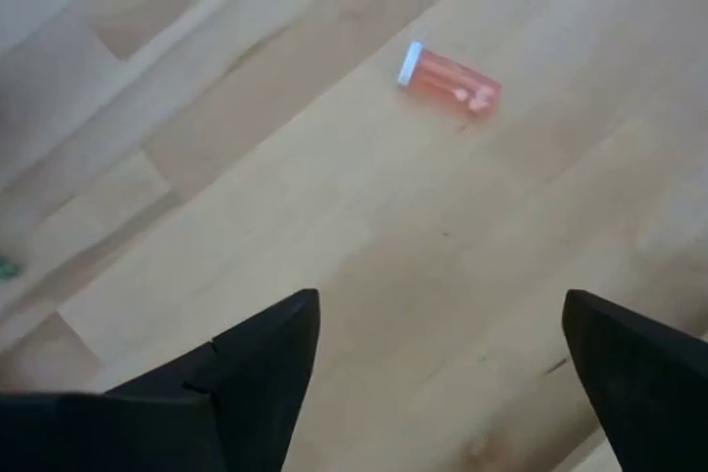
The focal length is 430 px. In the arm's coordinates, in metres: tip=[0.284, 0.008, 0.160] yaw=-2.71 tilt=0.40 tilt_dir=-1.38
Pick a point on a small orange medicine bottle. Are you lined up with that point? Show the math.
Small orange medicine bottle: at (434, 74)
Going straight down, the gripper lands at: (392, 280)
Gap right in the picture ≈ 0.028 m
Gap up in the picture ≈ 0.136 m
Picture right, in the arm's axes = (cos(yaw), sin(yaw)) = (cos(-2.71), sin(-2.71)) = (-0.908, -0.418)
Picture up, in the arm's axes = (-sin(yaw), cos(yaw)) = (0.418, -0.908)
Move = gap right × picture right + gap up × picture up = 0.028 × (-0.908, -0.418) + 0.136 × (0.418, -0.908) = (0.031, -0.135) m
New position = tip + move = (0.284, 0.008) + (0.031, -0.135) = (0.315, -0.127) m
Length of the move = √(0.031² + (-0.135)²) = 0.139 m
Lined up (within 0.02 m)? 0.139 ≥ 0.02, so no
